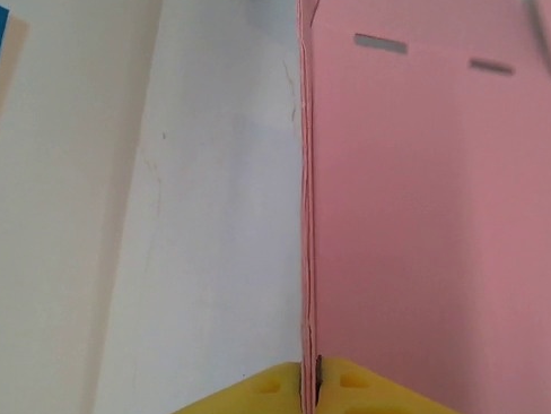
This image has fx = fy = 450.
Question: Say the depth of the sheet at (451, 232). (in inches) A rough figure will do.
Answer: 6 inches.

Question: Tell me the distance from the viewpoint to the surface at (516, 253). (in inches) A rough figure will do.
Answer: 6 inches.

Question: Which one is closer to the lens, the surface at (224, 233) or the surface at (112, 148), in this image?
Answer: The surface at (224, 233).

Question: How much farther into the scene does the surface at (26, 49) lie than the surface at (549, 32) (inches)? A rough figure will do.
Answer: 9 inches.

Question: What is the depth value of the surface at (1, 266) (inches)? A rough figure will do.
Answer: 15 inches.

